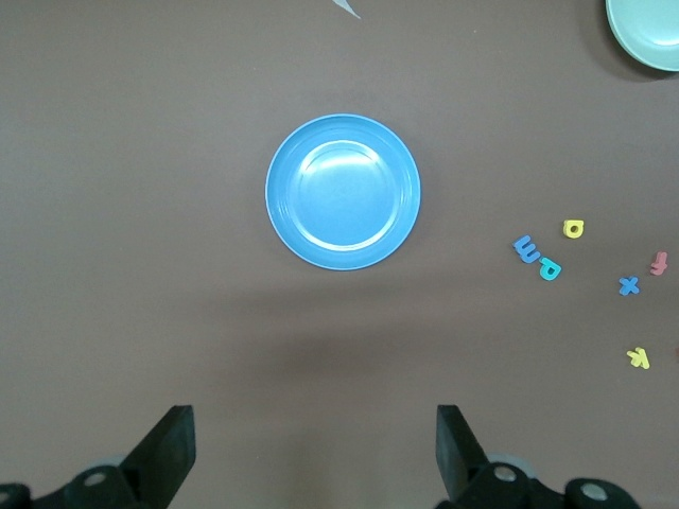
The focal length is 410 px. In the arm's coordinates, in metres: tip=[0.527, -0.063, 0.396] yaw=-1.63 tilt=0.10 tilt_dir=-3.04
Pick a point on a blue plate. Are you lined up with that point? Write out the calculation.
Blue plate: pixel (343, 179)
Where the gripper would land: (330, 252)
Error right in the picture ≈ 0.019 m
Error up in the picture ≈ 0.094 m
Picture right, in the arm's axes = (cos(yaw), sin(yaw)) = (cos(-1.63), sin(-1.63)) = (-0.059, -0.998)
Picture up, in the arm's axes = (-sin(yaw), cos(yaw)) = (0.998, -0.059)
Move = error right · picture right + error up · picture up = 0.019 · (-0.059, -0.998) + 0.094 · (0.998, -0.059) = (0.093, -0.025) m
Target = tip + move = (0.527, -0.063) + (0.093, -0.025) = (0.620, -0.088) m
Length of the move = √(0.093² + (-0.025)²) = 0.096 m
Lined up (within 0.02 m)? 0.096 ≥ 0.02, so no
